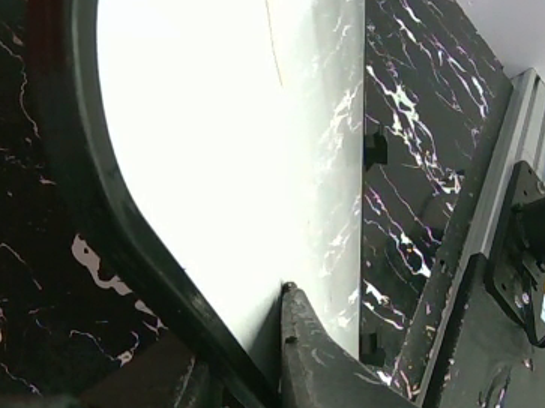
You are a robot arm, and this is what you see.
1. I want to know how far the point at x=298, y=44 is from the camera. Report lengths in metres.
0.178 m
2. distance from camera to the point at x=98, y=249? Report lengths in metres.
0.068 m
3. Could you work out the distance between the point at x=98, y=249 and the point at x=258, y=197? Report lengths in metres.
0.061 m
